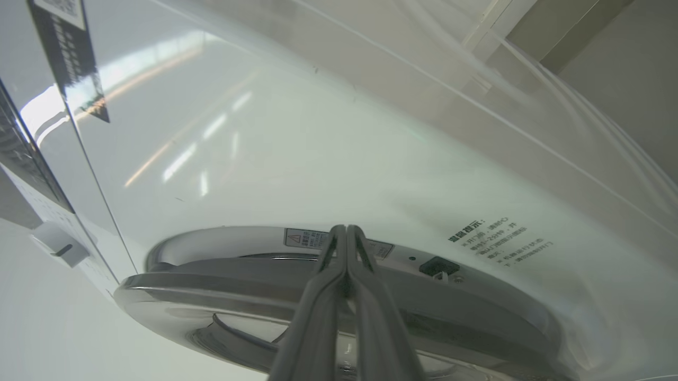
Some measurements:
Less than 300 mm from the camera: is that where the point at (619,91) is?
No.
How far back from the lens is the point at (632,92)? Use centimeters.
Roughly 54.9 cm.
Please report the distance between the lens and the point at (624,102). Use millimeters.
Roughly 555 mm.
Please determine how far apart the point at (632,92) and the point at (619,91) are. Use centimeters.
Roughly 3.0 cm.
